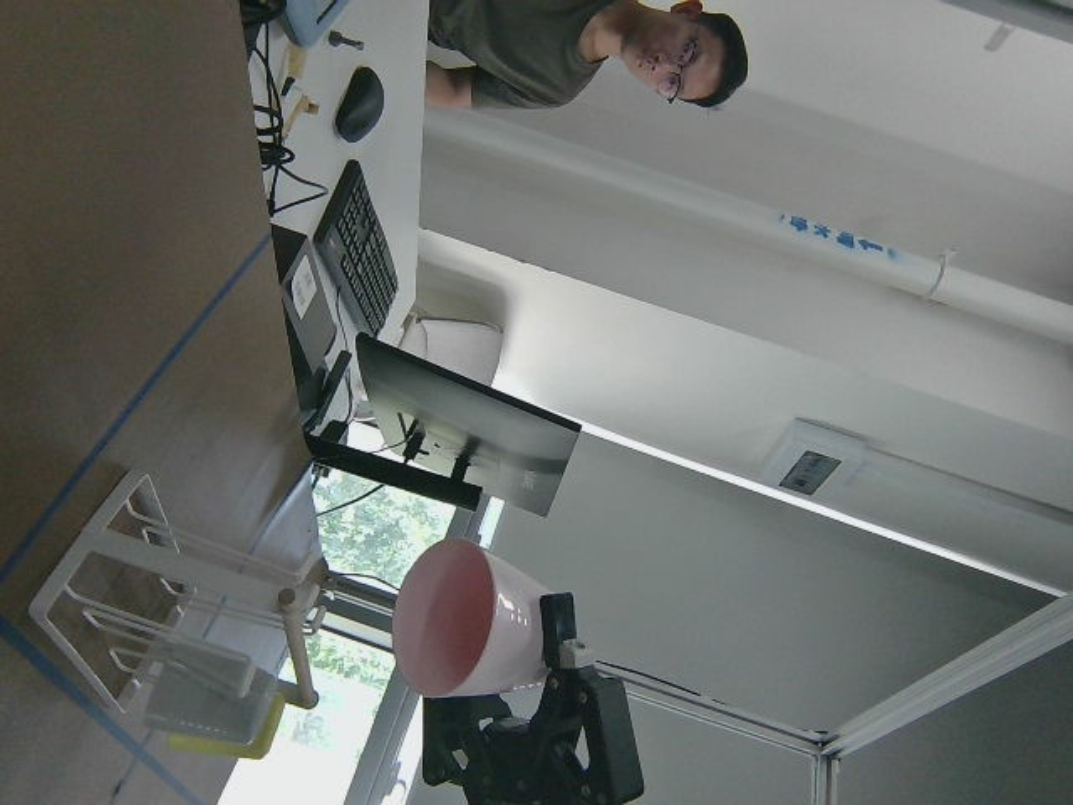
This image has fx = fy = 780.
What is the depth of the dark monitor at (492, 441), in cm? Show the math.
Physical size ≈ 31.3 cm
Edge pixels: (366, 389), (562, 471)
Size in the image = √((562 - 366)² + (471 - 389)²) = 212 px
Distance from the camera = focal length · physical size / size in the image = 780 · 31.3 / 212 = 115.2 cm
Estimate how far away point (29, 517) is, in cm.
53.2
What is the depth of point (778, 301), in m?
2.401
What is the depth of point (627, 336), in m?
2.504
